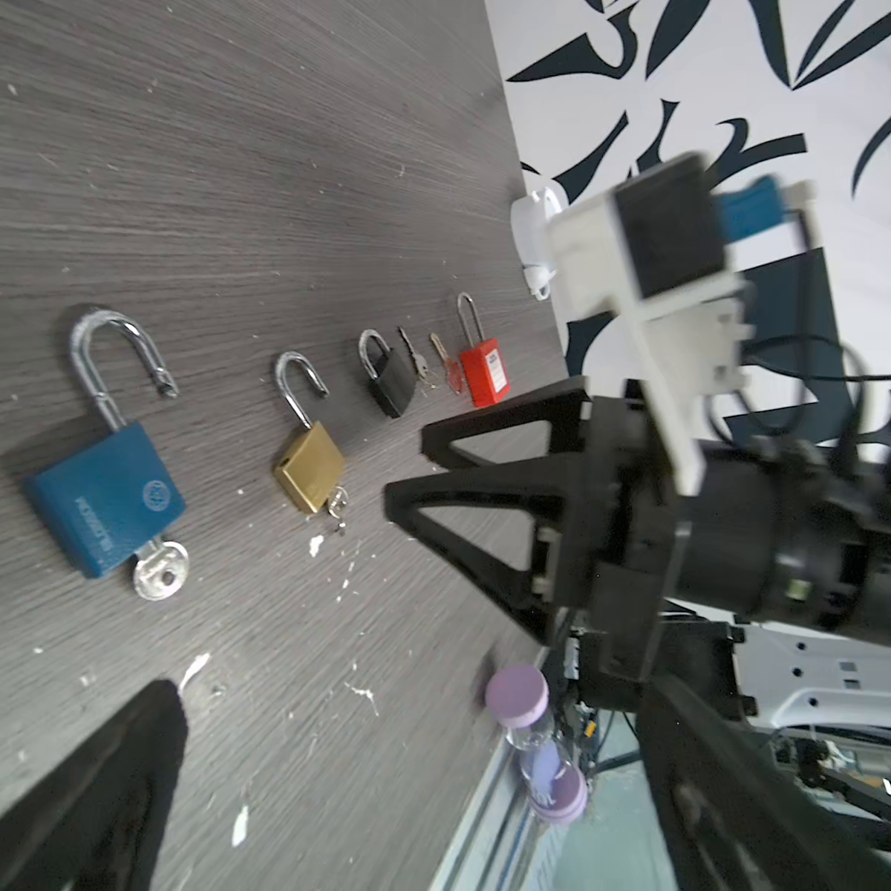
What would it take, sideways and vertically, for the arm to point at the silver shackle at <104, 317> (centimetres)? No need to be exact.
10 centimeters to the left and 4 centimeters up in the gripper's own frame.
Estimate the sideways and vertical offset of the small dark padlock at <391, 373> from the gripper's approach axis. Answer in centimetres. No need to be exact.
Aligning the claw with the small dark padlock at <391, 373> in gripper coordinates takes 1 centimeter to the left and 2 centimeters down.
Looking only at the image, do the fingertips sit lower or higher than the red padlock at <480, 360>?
In the image, the fingertips appear lower than the red padlock at <480, 360>.
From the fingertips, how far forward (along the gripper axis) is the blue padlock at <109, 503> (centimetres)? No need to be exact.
7 centimeters from the fingertips.
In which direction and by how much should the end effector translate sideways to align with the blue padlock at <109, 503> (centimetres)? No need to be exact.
Looks like 9 centimeters to the left.
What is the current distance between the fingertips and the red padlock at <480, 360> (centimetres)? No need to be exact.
33 centimeters from the fingertips.
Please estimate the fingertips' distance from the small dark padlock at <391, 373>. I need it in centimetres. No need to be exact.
approx 23 centimeters
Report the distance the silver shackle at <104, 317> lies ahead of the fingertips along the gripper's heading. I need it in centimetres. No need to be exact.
11 centimeters along the approach axis.
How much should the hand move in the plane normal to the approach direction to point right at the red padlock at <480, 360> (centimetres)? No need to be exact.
To line the gripper up with the red padlock at <480, 360> in its own frame, it should move 6 centimeters to the right and 5 centimeters down.
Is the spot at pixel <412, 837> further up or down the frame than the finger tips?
The spot at pixel <412, 837> is further down in the frame.
